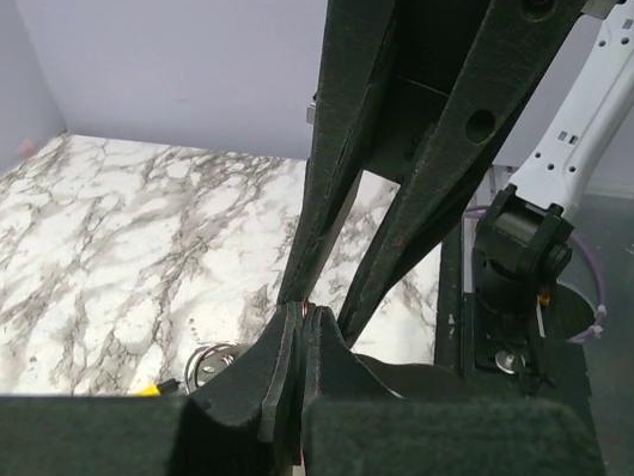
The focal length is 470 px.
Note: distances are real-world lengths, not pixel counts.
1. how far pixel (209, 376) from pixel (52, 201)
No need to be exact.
0.43m or so.
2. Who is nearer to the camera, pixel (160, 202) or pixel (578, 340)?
It's pixel (578, 340).
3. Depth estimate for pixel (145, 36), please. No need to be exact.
Close to 0.77m.
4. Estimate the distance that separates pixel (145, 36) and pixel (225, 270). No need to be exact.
Around 0.43m.
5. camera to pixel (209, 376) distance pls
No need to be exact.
That's 0.48m.
